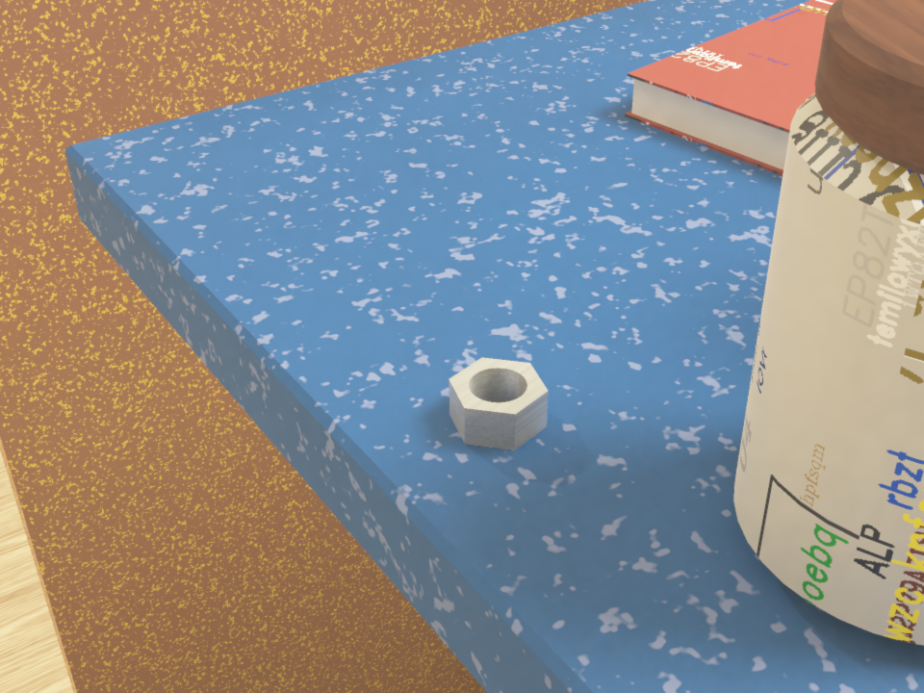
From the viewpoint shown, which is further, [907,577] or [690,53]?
[690,53]

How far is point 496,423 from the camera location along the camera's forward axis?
0.252 metres

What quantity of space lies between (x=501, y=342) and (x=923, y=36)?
0.141 meters

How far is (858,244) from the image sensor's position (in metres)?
0.173

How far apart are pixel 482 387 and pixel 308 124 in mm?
169

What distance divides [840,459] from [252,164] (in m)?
0.237

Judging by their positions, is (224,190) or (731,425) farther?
(224,190)

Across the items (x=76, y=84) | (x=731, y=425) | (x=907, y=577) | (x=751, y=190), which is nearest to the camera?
(x=907, y=577)

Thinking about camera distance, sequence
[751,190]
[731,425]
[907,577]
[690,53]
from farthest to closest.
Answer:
1. [690,53]
2. [751,190]
3. [731,425]
4. [907,577]

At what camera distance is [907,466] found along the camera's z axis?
0.184 meters

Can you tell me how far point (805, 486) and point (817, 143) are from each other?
0.059 metres

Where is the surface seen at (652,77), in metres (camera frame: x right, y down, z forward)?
(0.063, -0.090, 0.391)

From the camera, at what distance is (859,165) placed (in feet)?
0.566

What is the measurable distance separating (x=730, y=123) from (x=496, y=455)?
0.171 metres

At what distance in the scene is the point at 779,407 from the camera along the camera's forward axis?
202 mm

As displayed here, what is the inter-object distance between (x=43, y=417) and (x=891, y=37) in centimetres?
69.7

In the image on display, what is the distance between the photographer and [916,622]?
199 mm

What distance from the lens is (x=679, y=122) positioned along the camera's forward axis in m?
0.389

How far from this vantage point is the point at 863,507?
0.631ft

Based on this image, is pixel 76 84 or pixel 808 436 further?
pixel 76 84

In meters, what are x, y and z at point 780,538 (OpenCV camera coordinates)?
(0.057, 0.035, 0.211)

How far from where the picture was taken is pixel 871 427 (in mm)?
184

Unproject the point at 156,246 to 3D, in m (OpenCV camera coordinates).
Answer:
(-0.087, -0.028, 0.336)
